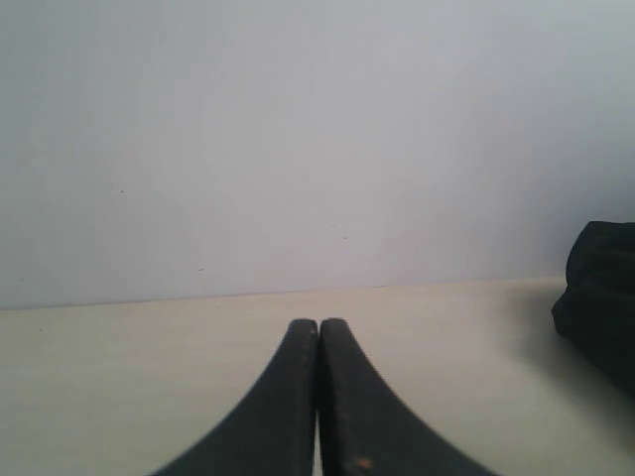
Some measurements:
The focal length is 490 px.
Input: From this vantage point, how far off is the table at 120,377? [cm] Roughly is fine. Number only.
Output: 53
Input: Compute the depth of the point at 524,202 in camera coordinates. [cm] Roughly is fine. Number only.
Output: 71
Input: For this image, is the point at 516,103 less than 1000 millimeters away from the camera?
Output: yes
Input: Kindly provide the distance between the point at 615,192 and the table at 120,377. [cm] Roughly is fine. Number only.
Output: 71
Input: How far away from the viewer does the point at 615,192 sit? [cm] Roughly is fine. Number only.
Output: 72
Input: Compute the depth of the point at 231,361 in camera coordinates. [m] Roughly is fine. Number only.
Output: 0.56
